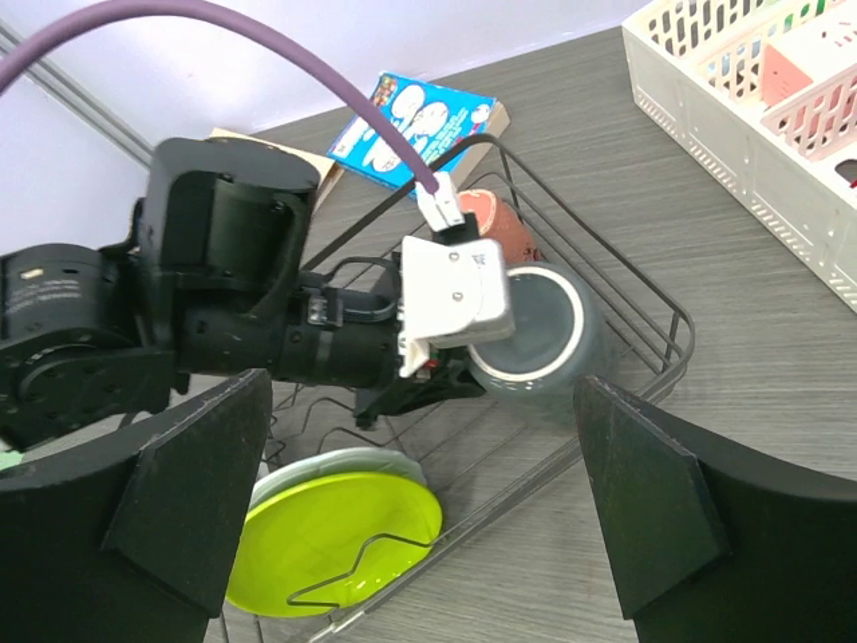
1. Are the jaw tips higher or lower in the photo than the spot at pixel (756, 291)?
Lower.
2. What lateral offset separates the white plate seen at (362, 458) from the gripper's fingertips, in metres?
0.04 m to the left.
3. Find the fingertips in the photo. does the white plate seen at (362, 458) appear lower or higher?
Lower.
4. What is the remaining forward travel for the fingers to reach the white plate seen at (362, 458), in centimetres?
Approximately 6 cm.
